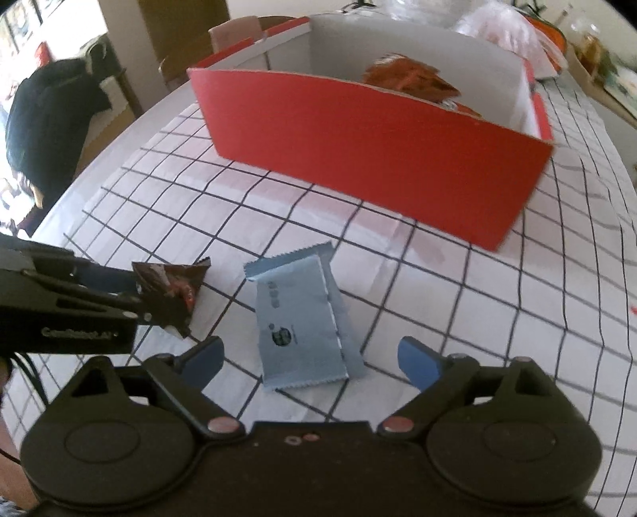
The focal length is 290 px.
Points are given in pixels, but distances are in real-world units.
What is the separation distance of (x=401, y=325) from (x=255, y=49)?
29.7cm

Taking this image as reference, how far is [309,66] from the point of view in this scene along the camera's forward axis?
337mm

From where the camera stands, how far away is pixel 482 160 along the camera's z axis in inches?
5.57

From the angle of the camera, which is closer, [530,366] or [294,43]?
[530,366]

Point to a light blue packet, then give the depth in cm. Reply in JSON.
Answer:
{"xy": [303, 326], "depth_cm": 17.2}

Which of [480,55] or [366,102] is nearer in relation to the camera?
[366,102]

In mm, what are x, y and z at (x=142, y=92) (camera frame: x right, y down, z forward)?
(-1211, -1275, 1580)

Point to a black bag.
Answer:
[52,119]

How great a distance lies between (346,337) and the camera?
17.1cm

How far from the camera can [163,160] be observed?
30.3 cm

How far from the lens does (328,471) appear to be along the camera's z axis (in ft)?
0.14

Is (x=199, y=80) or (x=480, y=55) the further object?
(x=480, y=55)

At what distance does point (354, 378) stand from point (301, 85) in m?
0.18

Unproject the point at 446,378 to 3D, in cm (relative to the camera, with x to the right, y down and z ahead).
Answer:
(3.8, 3.0, 7.4)

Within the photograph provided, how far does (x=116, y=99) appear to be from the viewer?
1.29 meters

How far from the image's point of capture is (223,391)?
170 millimetres

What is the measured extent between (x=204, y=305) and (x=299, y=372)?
0.281 feet

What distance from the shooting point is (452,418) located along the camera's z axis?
0.06 meters

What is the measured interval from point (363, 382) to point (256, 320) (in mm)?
80
